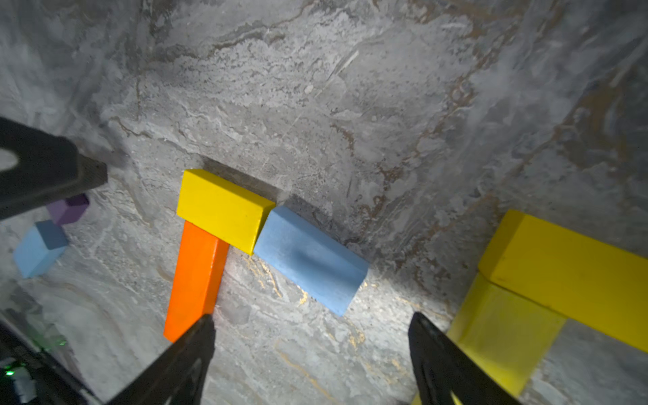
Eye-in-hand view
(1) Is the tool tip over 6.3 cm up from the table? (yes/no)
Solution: No.
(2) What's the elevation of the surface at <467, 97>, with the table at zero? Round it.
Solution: Around 0 cm.
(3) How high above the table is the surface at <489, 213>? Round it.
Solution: Around 0 cm.
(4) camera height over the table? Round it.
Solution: Around 13 cm.
